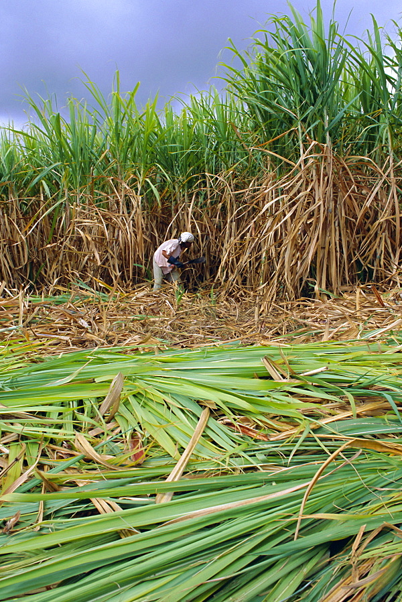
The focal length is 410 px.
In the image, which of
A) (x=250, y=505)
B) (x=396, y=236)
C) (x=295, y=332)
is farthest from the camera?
(x=396, y=236)

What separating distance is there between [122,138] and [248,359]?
9.96ft

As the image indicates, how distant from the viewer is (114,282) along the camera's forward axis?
323cm

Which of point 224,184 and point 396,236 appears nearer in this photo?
point 396,236

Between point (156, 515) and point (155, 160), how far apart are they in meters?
3.57

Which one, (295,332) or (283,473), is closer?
(283,473)

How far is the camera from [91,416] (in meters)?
1.22

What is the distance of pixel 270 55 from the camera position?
107 inches

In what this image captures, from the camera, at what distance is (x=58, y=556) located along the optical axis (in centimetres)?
75

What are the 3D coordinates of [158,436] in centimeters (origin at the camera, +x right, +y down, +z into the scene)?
(-11, 35, 106)

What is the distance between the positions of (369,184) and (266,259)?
3.18ft

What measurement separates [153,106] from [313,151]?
1.71 metres

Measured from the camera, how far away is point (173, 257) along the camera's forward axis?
3.77m

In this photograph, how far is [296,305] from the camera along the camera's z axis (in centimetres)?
253

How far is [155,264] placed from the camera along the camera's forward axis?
3.81 meters

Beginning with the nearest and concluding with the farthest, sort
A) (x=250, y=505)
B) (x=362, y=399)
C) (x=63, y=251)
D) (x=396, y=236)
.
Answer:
1. (x=250, y=505)
2. (x=362, y=399)
3. (x=396, y=236)
4. (x=63, y=251)

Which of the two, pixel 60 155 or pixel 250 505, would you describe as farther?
pixel 60 155

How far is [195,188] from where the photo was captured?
4004 mm

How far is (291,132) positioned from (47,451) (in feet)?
8.14

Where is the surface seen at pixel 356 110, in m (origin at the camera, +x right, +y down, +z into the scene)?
(1.15, -1.40, 3.02)

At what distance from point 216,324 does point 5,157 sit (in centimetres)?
318

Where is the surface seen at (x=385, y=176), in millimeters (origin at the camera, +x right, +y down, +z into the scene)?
(1180, -795, 2620)

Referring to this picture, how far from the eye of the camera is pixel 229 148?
12.3 feet
